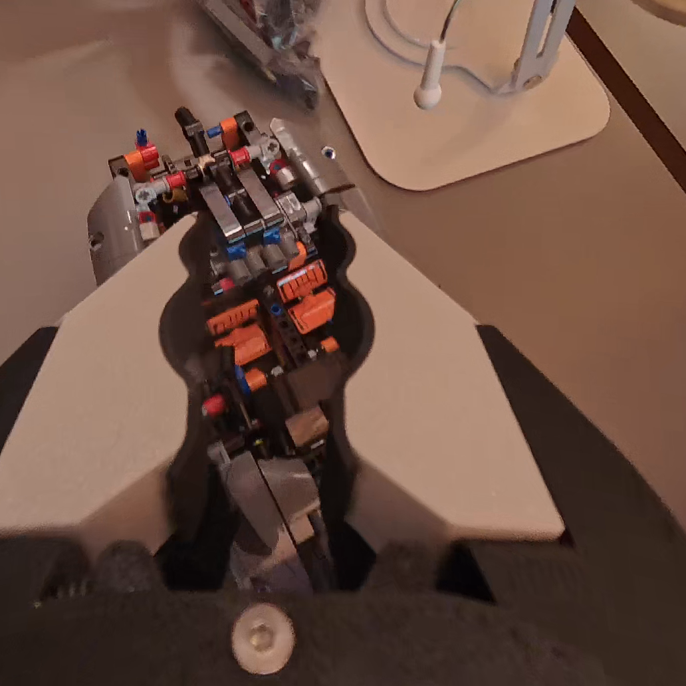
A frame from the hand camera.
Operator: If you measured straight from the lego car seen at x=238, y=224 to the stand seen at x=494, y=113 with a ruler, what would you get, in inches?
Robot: About 7.9 inches.
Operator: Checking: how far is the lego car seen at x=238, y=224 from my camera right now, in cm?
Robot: About 20.7 centimeters.
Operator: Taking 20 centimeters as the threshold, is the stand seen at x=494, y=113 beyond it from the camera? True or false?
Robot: True.
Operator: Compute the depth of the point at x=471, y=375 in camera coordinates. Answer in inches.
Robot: About 3.5 inches.
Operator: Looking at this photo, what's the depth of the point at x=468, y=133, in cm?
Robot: About 31.8 centimeters.
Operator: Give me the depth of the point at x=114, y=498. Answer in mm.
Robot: About 65 millimeters.
